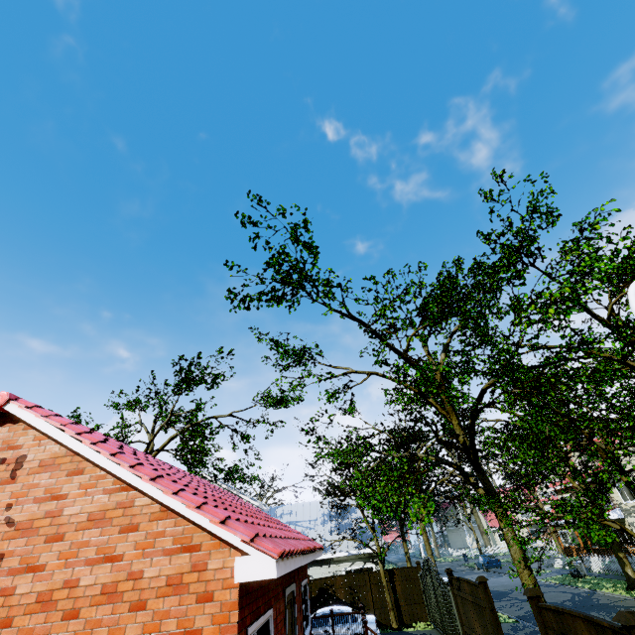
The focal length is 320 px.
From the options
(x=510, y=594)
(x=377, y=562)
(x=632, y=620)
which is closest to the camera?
(x=632, y=620)

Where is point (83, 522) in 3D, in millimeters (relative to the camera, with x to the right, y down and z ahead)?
(-3967, 3479, 5391)

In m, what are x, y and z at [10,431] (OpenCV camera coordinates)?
(-6.22, 2.30, 6.43)

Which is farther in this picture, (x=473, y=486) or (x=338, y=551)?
(x=338, y=551)

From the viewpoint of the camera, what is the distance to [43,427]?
6.12 m

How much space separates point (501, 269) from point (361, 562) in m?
19.1

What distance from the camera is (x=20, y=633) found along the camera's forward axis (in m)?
4.62

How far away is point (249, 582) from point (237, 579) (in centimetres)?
96

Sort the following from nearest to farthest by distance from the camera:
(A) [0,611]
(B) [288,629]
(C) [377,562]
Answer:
(A) [0,611] → (B) [288,629] → (C) [377,562]

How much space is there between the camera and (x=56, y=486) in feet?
18.9

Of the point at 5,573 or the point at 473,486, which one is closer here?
the point at 5,573

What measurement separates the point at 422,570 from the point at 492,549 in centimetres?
5264

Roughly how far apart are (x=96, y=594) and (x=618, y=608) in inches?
935

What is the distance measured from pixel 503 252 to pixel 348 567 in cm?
2010

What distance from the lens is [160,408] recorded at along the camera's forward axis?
2267 cm

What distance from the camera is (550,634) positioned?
6383 mm

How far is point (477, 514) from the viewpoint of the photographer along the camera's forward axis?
2277 inches

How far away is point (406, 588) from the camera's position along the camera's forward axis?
1747 centimetres

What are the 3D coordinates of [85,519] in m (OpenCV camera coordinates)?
(-3.95, 3.44, 5.41)

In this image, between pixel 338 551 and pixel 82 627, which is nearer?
pixel 82 627

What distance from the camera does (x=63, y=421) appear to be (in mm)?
6297

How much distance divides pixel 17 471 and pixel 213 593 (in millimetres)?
4442

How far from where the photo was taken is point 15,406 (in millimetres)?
6418
